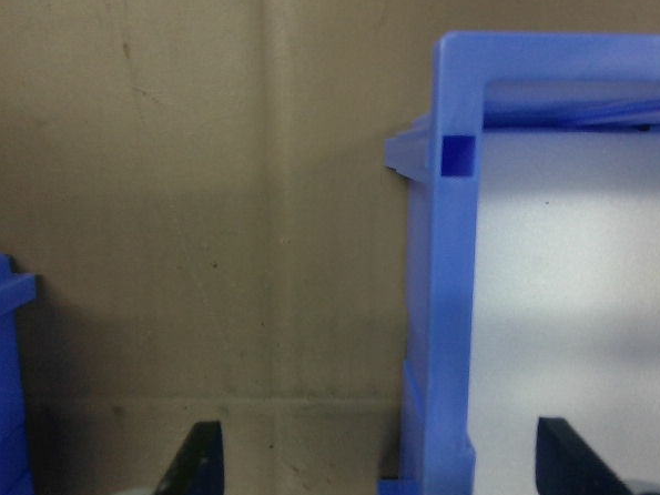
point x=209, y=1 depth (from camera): 25 cm
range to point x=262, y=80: 26 cm
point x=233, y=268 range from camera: 27 cm
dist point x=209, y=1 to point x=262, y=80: 4 cm
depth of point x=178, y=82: 26 cm
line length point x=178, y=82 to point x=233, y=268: 10 cm
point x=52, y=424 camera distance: 29 cm
